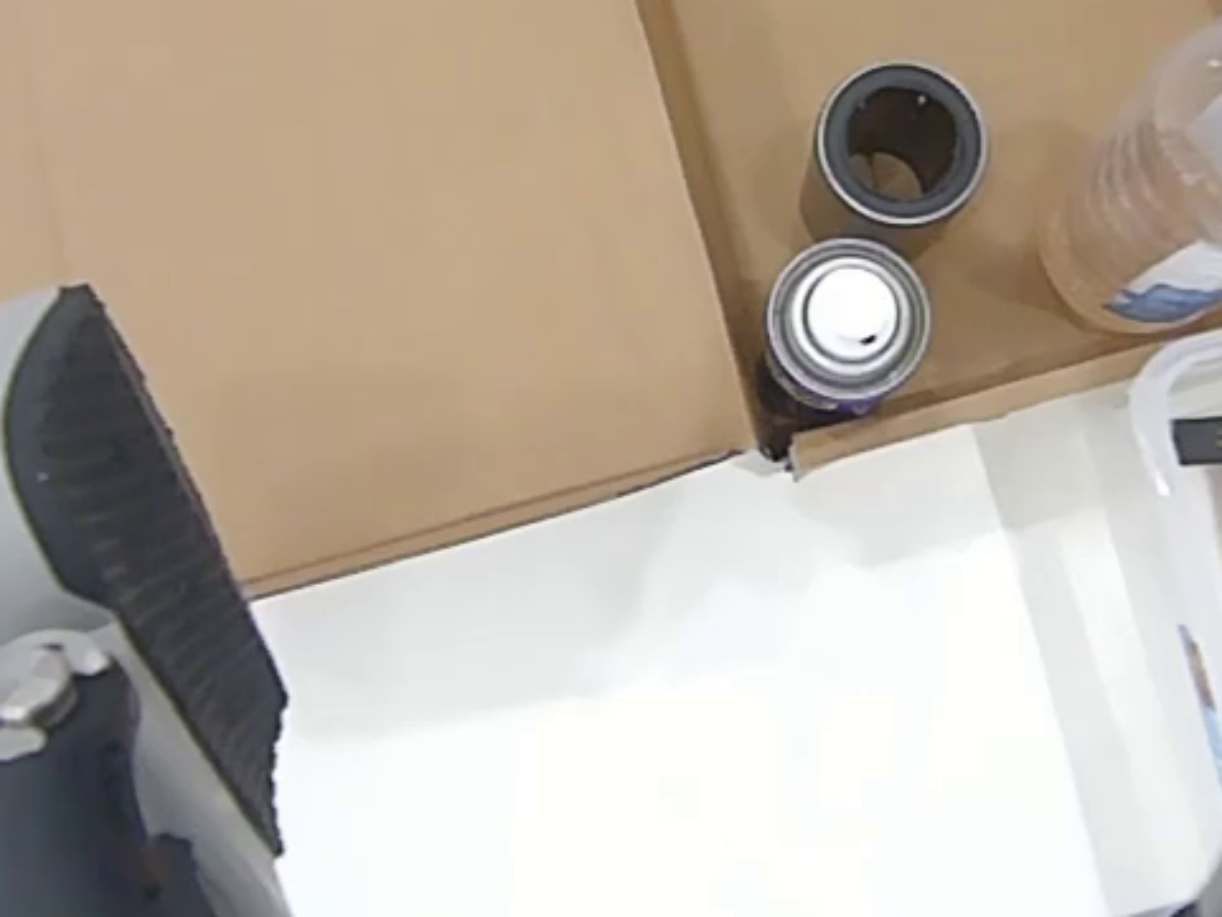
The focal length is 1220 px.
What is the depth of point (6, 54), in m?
0.41
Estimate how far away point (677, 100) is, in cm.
39.0
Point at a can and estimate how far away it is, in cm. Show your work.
Pixel: (844, 326)
Edges: (821, 241), (859, 415)
Size in the image = sqrt((859 - 821)^2 + (415 - 241)^2) = 178 px
Real size ≈ 4.8 cm
Depth = focal length * real size / size in the image = 1220 * 4.8 / 178 = 32.9 cm
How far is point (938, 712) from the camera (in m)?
0.41
